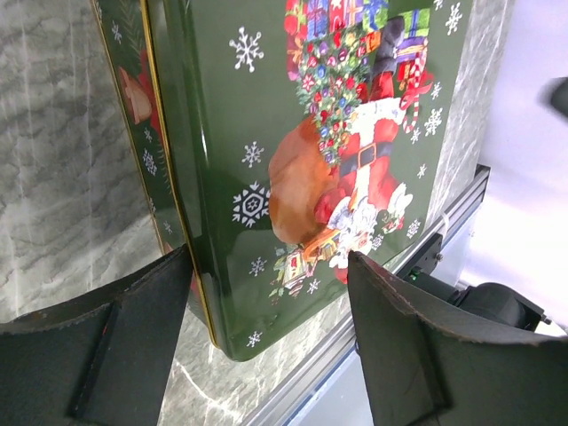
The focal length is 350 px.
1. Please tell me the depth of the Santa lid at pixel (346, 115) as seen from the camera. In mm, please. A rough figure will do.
146 mm
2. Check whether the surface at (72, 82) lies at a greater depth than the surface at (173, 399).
No
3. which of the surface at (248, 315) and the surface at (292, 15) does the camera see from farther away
The surface at (248, 315)
